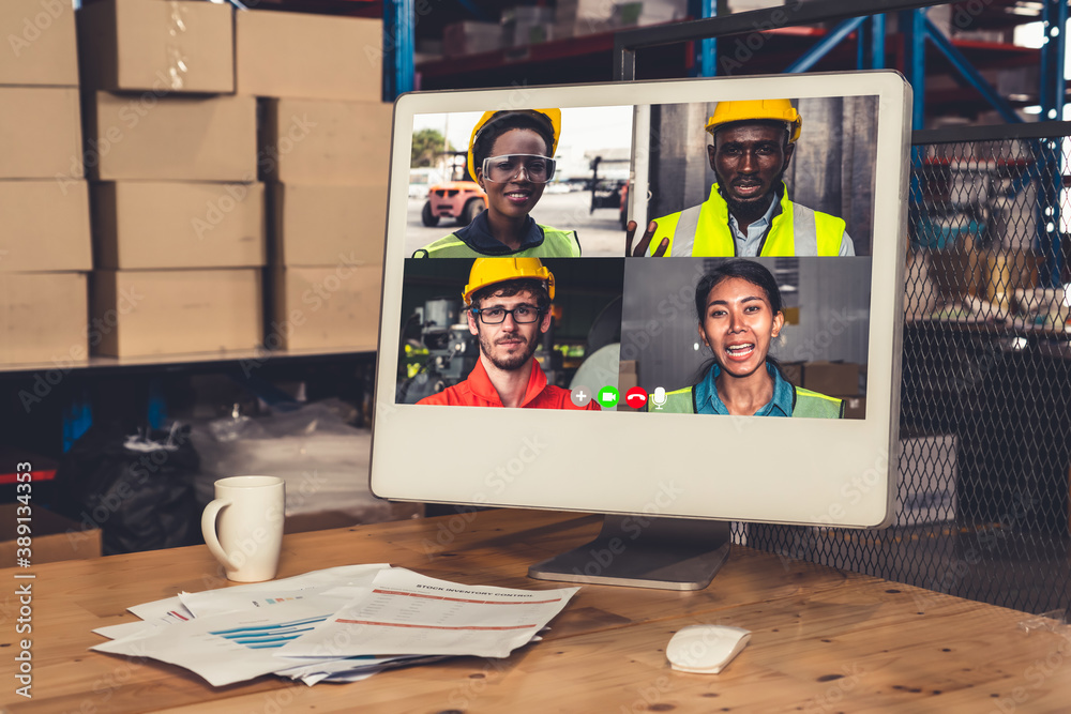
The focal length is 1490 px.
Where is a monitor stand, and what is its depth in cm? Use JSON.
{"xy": [644, 555], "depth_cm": 152.7}
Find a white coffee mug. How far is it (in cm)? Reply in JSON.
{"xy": [246, 526], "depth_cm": 148.7}
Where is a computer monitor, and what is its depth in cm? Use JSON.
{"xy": [649, 310], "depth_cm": 145.9}
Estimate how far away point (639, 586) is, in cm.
145.2
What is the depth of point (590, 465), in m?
1.471
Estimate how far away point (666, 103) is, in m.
1.489
